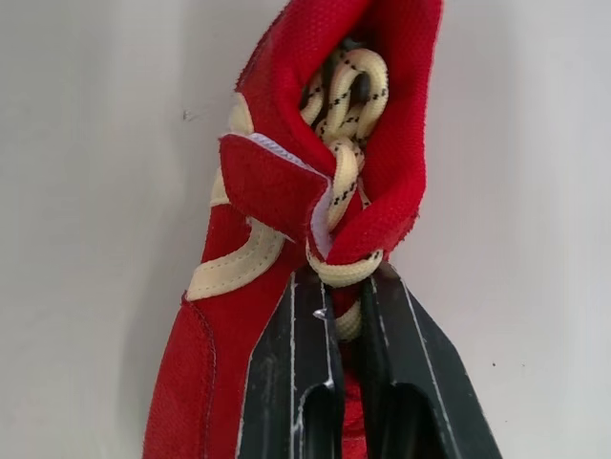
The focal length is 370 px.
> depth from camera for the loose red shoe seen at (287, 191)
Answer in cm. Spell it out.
Eight centimetres
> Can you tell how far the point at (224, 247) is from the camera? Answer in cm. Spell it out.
Ten centimetres
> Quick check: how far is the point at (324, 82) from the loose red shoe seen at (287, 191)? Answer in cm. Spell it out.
Three centimetres
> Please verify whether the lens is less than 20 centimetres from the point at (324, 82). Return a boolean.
True
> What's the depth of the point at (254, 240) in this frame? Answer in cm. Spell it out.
Ten centimetres
